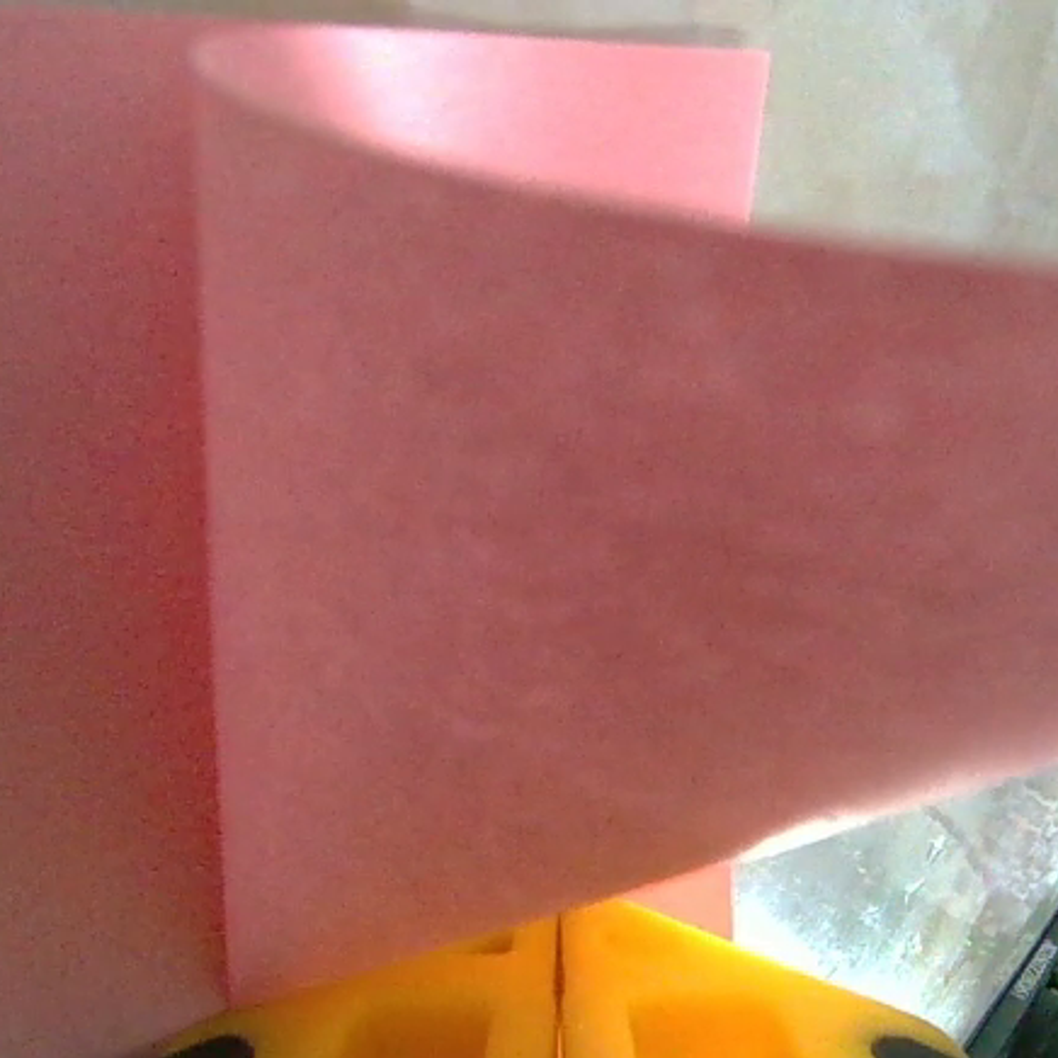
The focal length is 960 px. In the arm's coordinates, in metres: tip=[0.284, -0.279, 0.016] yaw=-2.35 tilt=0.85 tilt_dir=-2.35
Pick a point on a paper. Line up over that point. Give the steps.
Paper: at (760, 535)
Spot straight below the gripper: (538, 925)
Offset right in the image ~ 0.003 m
Offset up in the image ~ 0.045 m
Image right, in the arm's axes = (cos(yaw), sin(yaw)) = (cos(-2.35), sin(-2.35)) = (-0.703, -0.711)
Image up, in the arm's axes = (-sin(yaw), cos(yaw)) = (0.711, -0.703)
Move = offset right * image right + offset up * image up = 0.003 * (-0.703, -0.711) + 0.045 * (0.711, -0.703) = (0.030, -0.034) m
New position = tip + move = (0.284, -0.279) + (0.030, -0.034) = (0.314, -0.313) m
Distance to move = sqrt(0.030**2 + (-0.034)**2) = 0.045 m
Already lined up (within 0.02 m)? 0.045 >= 0.02, so no
